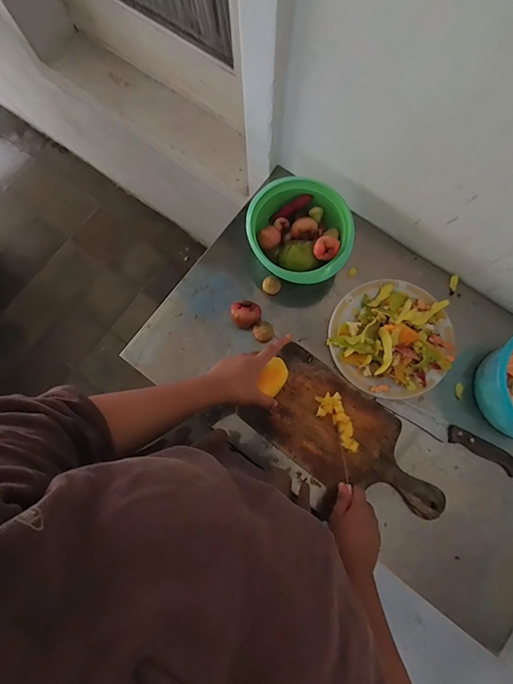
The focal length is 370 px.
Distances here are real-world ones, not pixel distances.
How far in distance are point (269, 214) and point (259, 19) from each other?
283 millimetres

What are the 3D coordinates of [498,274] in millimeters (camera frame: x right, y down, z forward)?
(416, -115, 628)

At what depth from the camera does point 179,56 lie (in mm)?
891

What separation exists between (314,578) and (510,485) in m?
0.538

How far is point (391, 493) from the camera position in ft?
2.027

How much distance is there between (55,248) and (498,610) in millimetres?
1805

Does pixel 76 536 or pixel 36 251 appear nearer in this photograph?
pixel 76 536

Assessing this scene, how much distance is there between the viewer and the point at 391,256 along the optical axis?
711 mm

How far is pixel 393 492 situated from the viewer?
0.618m

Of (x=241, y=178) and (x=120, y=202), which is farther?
(x=120, y=202)

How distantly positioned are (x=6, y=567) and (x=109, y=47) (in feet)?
3.921

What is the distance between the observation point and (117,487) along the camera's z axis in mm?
248

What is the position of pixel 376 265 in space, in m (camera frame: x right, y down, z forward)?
(0.232, -0.147, 0.708)

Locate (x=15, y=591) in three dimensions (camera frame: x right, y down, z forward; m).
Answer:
(-0.105, 0.109, 0.159)

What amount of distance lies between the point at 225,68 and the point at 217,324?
0.586m

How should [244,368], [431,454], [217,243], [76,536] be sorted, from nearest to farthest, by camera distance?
[76,536] < [244,368] < [431,454] < [217,243]

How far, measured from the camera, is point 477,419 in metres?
0.663

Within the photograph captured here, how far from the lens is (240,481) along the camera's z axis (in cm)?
33.9

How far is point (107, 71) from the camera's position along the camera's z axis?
0.976 metres

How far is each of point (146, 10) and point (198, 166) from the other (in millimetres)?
333

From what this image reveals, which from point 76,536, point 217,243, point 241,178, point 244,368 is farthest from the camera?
point 241,178

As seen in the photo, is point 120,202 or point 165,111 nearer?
point 165,111

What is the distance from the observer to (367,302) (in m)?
0.688
